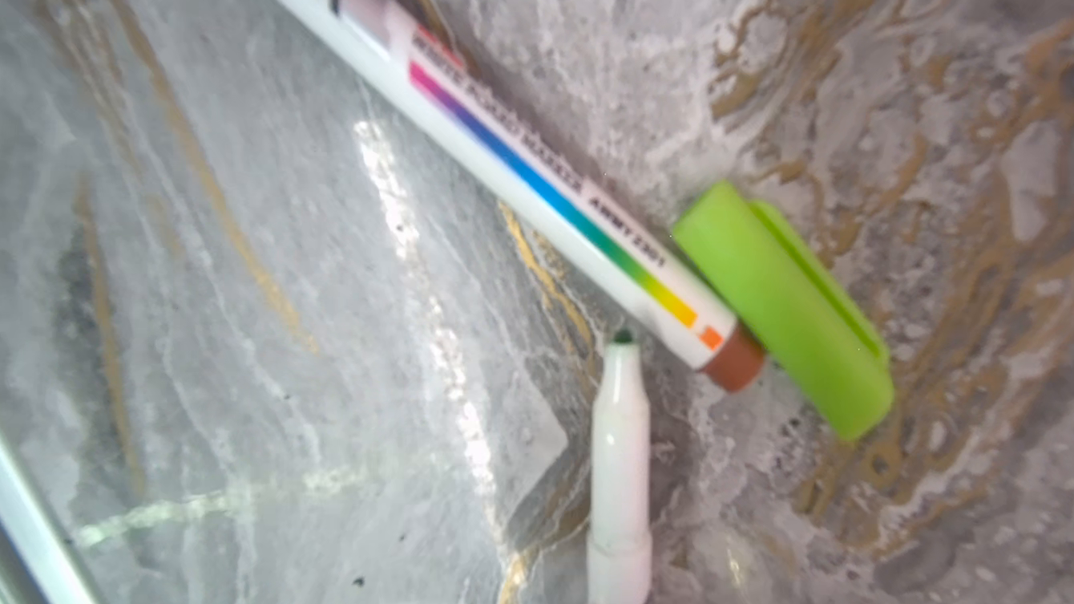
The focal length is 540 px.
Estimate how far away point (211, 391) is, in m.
0.096
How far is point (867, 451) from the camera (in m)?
0.096
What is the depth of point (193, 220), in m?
0.088
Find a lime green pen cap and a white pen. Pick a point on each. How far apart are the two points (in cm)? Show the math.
Lime green pen cap: pixel (734, 234), depth ≈ 7.8 cm
White pen: pixel (622, 418), depth ≈ 7.9 cm
Offset in the image plane ≈ 3.0 cm
Depth offset = 7.9 − 7.8 = 0.1 cm
Straight-line distance = √(offset in the image plane² + depth offset²) = √(3.0² + 0.1²) = 3.0 cm
